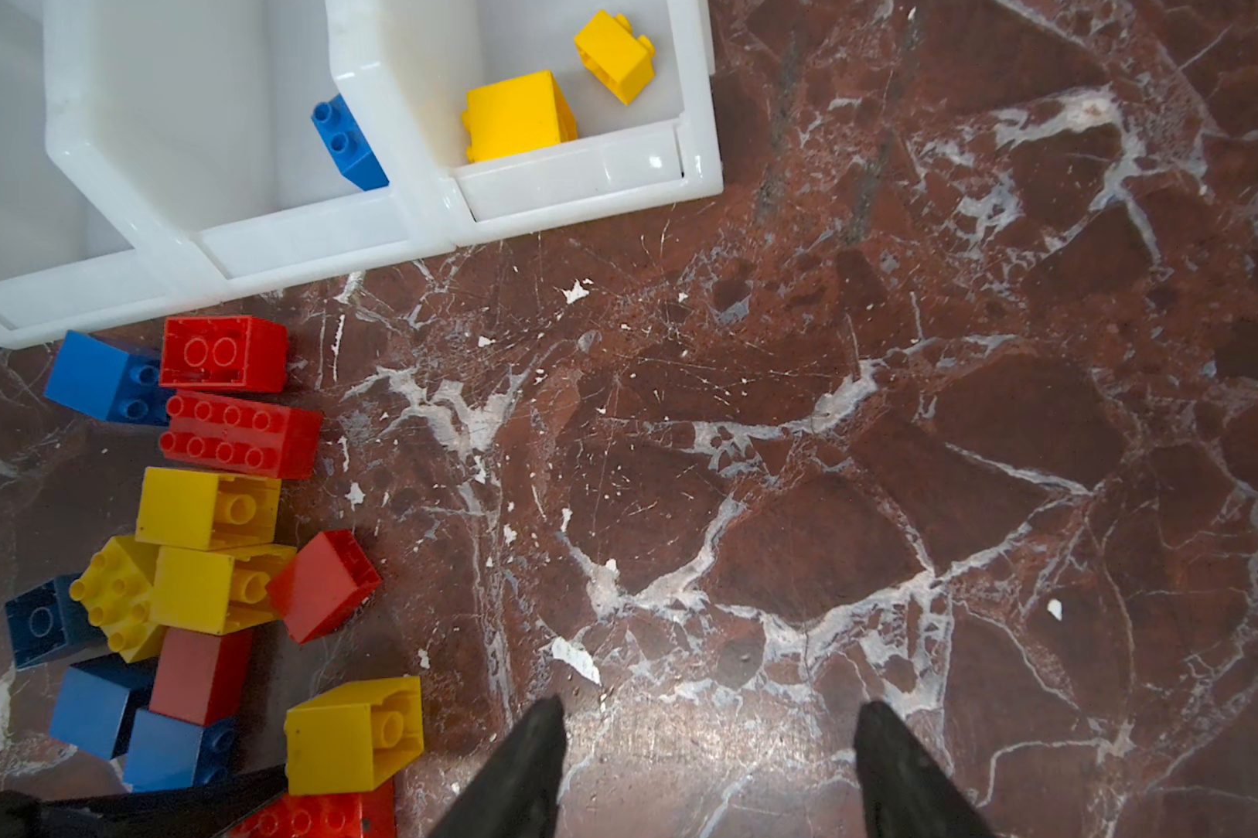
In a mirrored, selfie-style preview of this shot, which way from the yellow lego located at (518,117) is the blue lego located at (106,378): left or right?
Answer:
right
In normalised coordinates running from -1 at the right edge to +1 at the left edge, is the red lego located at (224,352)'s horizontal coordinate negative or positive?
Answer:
positive
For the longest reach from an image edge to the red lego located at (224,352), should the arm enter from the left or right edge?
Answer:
right
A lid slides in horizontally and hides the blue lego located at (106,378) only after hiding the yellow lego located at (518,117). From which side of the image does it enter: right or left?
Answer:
right
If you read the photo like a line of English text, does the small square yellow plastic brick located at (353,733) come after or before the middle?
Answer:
before
